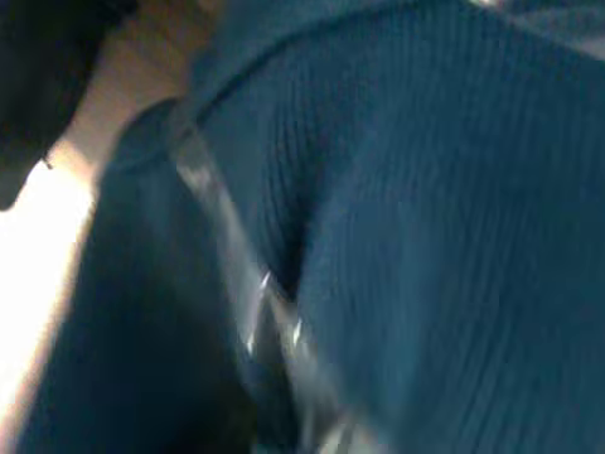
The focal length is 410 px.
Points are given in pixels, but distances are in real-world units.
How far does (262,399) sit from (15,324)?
0.20 meters

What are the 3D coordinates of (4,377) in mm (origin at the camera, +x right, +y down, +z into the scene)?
(-161, 82, 234)

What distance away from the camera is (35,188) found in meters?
0.19

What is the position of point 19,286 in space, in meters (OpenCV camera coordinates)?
(-0.140, 0.030, 0.213)

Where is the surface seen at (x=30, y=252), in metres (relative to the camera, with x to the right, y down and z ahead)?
(-0.129, 0.012, 0.205)

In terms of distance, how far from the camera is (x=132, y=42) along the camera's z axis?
162 millimetres

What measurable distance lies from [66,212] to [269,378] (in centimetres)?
15.4

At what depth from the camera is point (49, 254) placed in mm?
202

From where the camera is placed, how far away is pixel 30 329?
0.22 metres

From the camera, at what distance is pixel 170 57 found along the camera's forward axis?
0.16 m

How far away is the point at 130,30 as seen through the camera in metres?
0.16

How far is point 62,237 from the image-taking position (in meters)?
0.20

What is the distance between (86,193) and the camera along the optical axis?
0.612 ft

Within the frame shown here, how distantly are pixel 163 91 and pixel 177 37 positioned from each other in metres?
0.02

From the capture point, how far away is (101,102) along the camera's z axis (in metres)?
0.17
